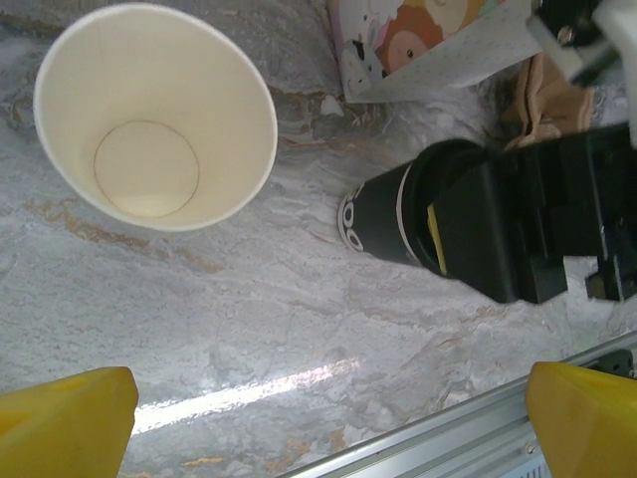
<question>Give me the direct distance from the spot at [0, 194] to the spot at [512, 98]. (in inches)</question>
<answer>18.4 inches</answer>
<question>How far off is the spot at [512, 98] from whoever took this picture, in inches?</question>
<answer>17.0 inches</answer>
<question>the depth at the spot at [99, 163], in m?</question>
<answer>0.230 meters</answer>
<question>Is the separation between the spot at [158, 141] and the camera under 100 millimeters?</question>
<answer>no</answer>
